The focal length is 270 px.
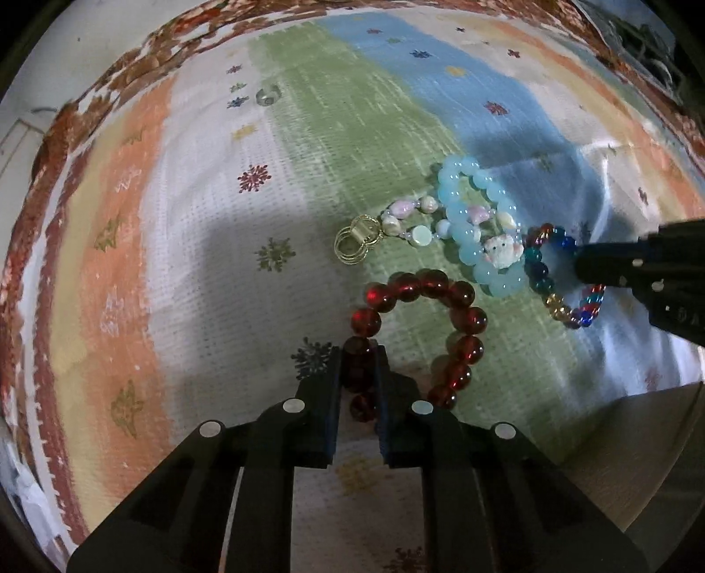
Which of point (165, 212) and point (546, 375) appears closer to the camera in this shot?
point (546, 375)

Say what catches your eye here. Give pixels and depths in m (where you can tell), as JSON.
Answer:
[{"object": "pale blue bead bracelet", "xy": [480, 207]}, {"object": "red bead bracelet", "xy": [423, 282]}, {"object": "small silver ring", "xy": [268, 94]}, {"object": "striped tablecloth", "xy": [185, 247], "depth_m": 0.139}, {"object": "pastel bead chain", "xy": [419, 216]}, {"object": "small white animal charm", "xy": [500, 251], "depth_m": 0.121}]

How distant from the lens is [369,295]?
120mm

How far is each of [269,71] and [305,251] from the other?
23.4 cm

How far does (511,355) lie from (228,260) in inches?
6.01

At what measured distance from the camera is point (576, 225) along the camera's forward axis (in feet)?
0.42

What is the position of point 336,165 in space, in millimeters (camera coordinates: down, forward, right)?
(-76, 151, -13)

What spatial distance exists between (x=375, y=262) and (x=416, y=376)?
0.06m

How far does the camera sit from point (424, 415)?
73mm

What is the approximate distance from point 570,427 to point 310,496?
0.443ft

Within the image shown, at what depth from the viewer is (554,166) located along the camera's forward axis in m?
0.14

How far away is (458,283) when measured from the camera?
0.12 meters

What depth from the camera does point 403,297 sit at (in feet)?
0.40

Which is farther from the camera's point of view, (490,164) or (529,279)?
(490,164)

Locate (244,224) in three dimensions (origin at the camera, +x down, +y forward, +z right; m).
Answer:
(-0.038, 0.141, -0.064)

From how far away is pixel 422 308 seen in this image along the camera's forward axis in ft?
0.40

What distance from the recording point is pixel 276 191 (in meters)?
0.15
